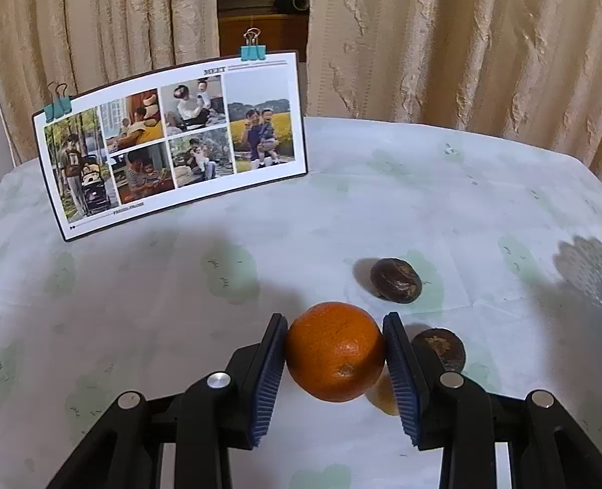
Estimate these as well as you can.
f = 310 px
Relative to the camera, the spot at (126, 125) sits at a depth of 255 millimetres.
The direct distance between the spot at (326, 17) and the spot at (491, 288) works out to 545 millimetres.
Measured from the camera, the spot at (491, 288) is 231 millimetres away.
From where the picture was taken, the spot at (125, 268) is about 250 millimetres away.
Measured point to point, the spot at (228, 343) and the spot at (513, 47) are 771 millimetres apart.
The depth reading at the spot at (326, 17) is 475 millimetres.
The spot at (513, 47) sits 467 millimetres from the camera.
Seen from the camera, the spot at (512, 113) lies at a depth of 548 millimetres.
